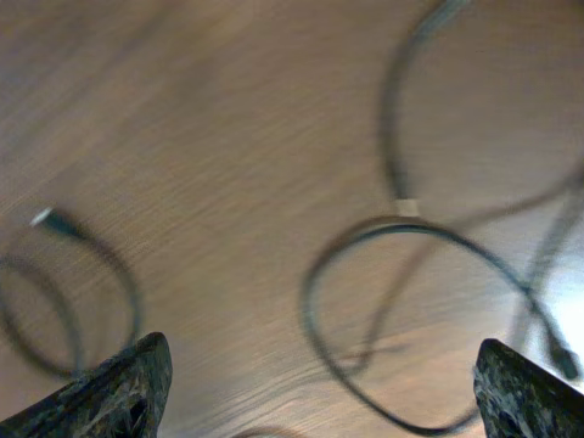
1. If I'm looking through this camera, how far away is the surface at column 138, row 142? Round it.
34 cm
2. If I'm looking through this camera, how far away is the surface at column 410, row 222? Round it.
29 cm
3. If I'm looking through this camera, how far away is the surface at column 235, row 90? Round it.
31 cm
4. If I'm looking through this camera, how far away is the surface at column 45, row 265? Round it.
38 cm
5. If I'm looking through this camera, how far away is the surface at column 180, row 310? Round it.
35 cm
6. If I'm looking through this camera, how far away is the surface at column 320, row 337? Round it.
32 cm
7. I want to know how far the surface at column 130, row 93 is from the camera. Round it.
33 cm
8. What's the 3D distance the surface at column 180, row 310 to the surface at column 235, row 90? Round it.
19 cm
